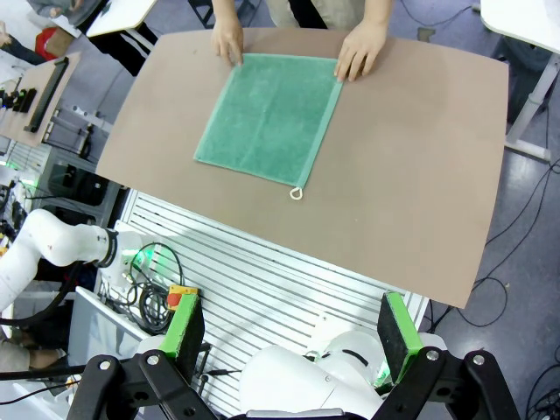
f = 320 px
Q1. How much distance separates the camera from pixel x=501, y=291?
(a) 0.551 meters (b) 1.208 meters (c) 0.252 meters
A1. b

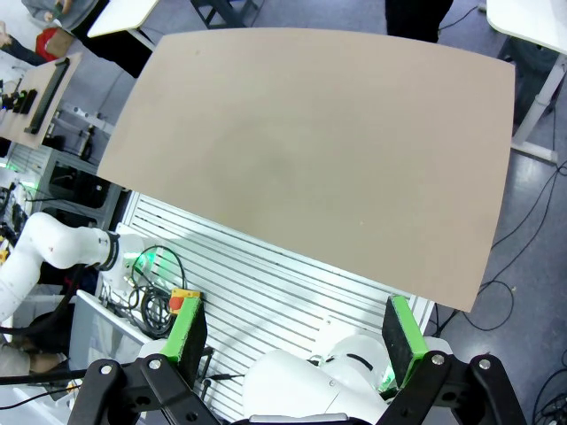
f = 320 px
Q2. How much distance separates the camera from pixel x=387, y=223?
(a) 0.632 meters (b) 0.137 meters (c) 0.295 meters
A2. a

